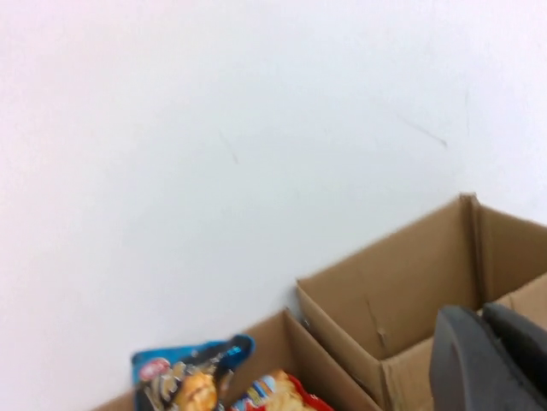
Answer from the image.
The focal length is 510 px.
- depth of the spot at pixel <416, 74>
Use inches. Just the number.
= 24
- Find the difference in distance from the camera, the spot at pixel <469, 271> versus the spot at pixel <186, 369>. Use inches. Just the number.
= 6
- Roughly how far is the spot at pixel <517, 134> from the spot at pixel <487, 232> in the actual scene, in inches? Just the number.
= 6
- Along the camera's optical axis, how much farther is the spot at pixel <517, 134> than the spot at pixel <72, 316>, in inches? Just the number.
= 6
- What depth would a depth sensor at the camera report for the spot at pixel <273, 196>, in inches? Just the number.
= 23
- Depth to the spot at pixel <487, 232>, please. Use inches. Just the number.
= 27
- The spot at pixel <72, 316> from the spot at pixel <186, 369>, distance, in inches? Just the number.
= 5
